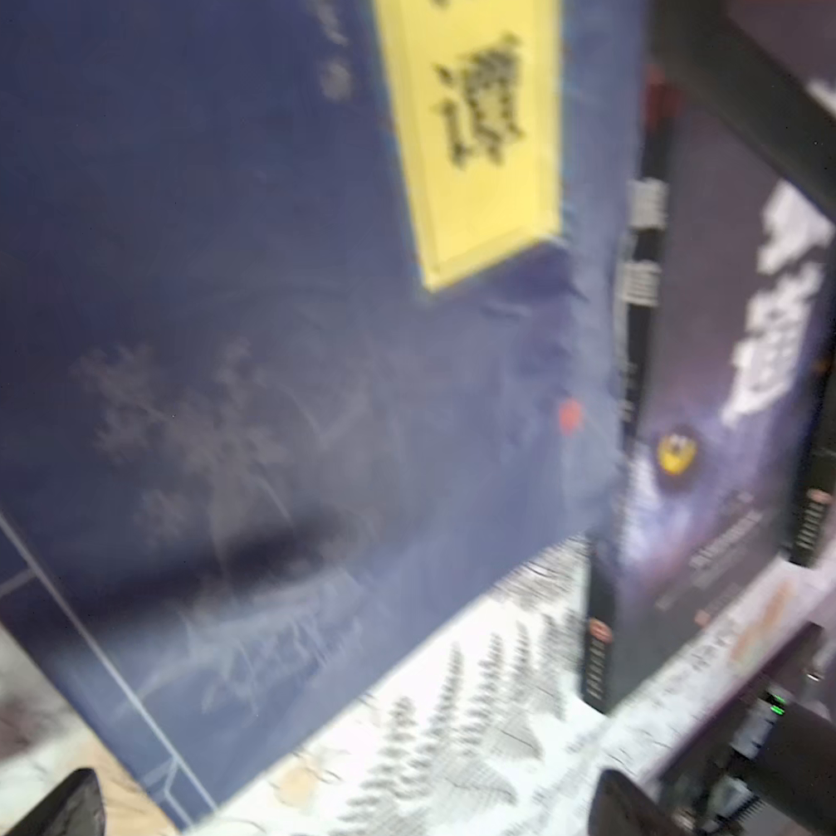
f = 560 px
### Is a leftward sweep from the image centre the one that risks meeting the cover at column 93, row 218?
yes

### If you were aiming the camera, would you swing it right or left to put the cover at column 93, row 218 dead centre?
left

